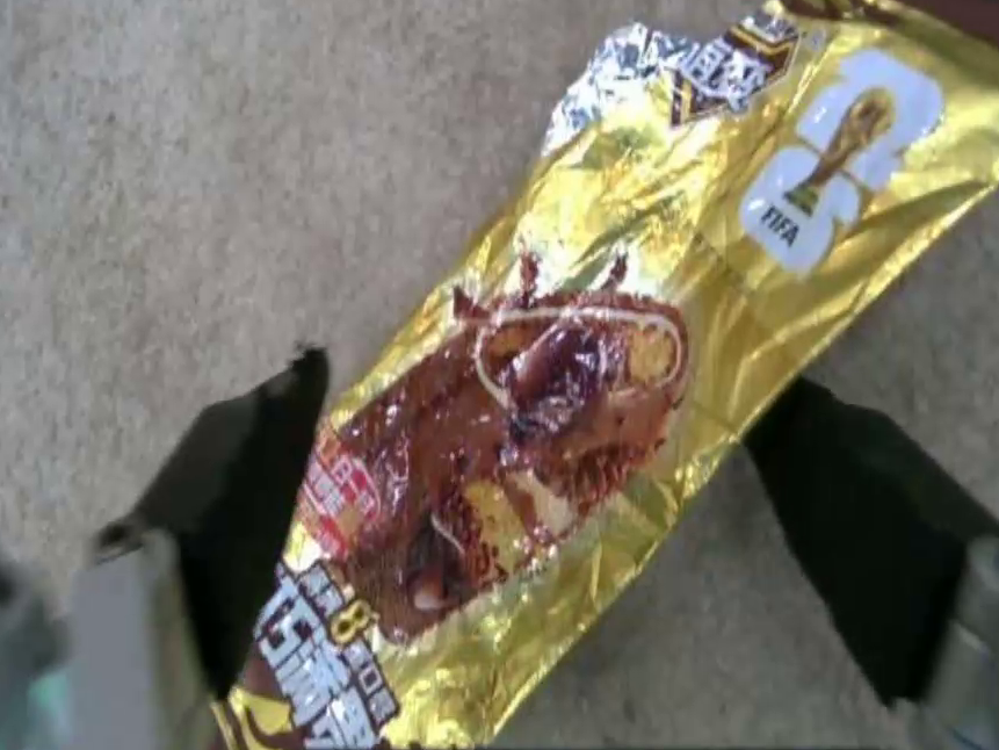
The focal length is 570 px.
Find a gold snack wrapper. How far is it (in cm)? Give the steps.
Position in the image: (522, 447)
Edges: (475, 239), (717, 463)
Apparent span = √((717 - 475)² + (463 - 239)²) = 330 px
Actual span ≈ 6.7 cm
Depth = focal length × actual span / apparent span = 570 × 6.7 / 330 = 11.6 cm
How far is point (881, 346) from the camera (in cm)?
11.6
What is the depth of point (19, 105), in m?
0.196
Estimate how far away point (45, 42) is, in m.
0.195
